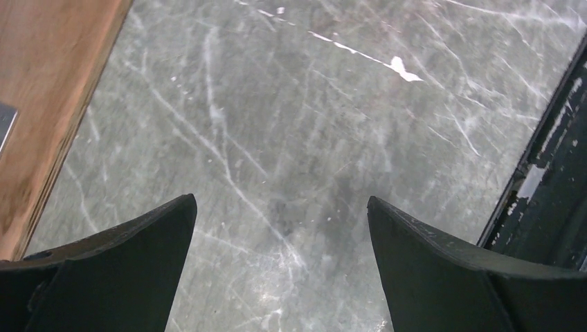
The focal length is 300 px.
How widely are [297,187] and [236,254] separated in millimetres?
85

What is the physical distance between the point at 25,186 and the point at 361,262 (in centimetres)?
34.1

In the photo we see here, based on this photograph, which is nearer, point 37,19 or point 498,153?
point 498,153

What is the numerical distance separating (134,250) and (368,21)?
0.915ft

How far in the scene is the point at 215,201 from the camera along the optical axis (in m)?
0.284

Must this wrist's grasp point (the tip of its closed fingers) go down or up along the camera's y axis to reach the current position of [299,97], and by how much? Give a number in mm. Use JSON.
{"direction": "up", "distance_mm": 84}

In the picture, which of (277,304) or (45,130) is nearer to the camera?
(277,304)

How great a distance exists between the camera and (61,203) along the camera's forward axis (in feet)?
1.009

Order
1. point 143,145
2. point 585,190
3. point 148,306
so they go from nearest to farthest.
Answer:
point 148,306 → point 585,190 → point 143,145

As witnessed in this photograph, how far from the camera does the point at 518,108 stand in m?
0.255

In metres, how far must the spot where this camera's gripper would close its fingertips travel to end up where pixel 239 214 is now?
0.140

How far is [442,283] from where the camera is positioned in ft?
0.245

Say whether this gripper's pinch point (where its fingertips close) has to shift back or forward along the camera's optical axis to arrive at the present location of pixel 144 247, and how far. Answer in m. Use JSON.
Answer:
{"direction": "back", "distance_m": 0.051}

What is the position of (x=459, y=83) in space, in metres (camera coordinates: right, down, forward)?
(0.148, -0.075, 0.264)

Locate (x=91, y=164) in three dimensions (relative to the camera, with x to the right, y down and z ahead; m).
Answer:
(-0.209, -0.004, 0.308)

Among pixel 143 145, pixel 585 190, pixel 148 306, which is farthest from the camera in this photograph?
pixel 143 145

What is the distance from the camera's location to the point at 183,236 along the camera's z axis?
0.133 m

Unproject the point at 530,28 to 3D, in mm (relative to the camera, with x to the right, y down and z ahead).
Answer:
(210, -123, 260)

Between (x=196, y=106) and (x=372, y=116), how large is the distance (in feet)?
0.561

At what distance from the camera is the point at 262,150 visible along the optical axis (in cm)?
28.3

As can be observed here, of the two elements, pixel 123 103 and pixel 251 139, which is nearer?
pixel 251 139

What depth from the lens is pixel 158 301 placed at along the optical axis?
0.109 metres

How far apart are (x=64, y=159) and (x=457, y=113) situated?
15.42 inches

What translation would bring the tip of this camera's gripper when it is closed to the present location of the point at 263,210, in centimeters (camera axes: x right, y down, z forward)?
(-2.1, 2.2, 12.8)

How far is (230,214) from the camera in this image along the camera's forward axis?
281mm

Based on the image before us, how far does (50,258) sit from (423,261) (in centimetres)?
9.8

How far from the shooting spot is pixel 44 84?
12.26 inches
